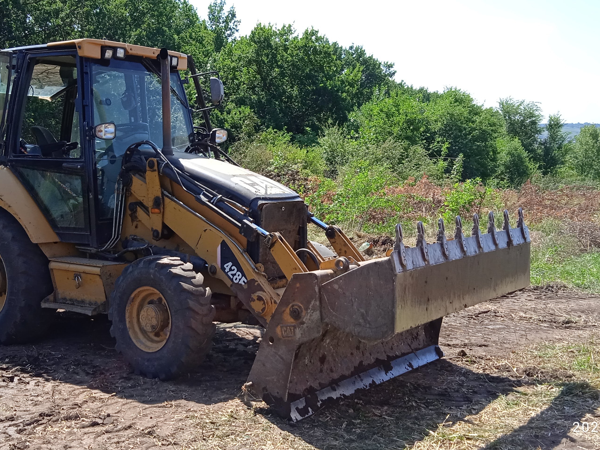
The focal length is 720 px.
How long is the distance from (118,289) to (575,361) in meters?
3.90

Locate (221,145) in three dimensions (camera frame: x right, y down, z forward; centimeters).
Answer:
(-77, -78, 701)

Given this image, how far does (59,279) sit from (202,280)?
1.67 meters

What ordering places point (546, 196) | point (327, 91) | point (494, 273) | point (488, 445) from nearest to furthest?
point (488, 445) → point (494, 273) → point (546, 196) → point (327, 91)

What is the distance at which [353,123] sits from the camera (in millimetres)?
28686

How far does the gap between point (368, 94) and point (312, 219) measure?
88.9 ft

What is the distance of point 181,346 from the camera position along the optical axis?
526 cm

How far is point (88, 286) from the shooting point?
603cm

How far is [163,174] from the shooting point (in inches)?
232

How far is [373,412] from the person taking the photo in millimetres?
5010

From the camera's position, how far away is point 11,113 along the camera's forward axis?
253 inches

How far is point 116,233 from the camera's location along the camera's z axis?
6.03 metres

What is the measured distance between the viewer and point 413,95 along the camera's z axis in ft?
151

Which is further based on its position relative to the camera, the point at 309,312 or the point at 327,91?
the point at 327,91

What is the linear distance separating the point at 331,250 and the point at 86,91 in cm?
265

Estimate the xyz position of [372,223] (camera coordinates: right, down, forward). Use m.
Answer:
(1.33, -0.04, 13.62)

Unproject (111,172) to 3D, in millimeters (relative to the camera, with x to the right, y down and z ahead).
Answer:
(-1629, -456, 6117)

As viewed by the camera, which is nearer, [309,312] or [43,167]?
[309,312]

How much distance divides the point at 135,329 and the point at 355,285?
78.1 inches

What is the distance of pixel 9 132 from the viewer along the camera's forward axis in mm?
6453

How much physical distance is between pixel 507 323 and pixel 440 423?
3.53m

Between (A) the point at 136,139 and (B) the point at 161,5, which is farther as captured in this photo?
(B) the point at 161,5

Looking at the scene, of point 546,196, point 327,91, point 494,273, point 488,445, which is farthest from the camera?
point 327,91
